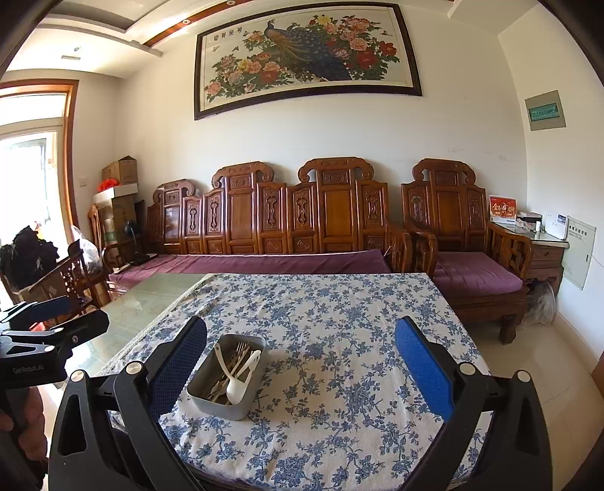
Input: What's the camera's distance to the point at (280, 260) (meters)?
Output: 1.50 meters
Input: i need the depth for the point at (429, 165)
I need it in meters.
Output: 1.36 meters
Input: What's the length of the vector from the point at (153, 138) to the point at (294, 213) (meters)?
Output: 1.62 meters
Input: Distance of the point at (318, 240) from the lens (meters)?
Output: 1.59 meters
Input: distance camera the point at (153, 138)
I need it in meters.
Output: 1.71 meters
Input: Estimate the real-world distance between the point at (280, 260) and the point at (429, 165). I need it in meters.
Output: 1.23 meters
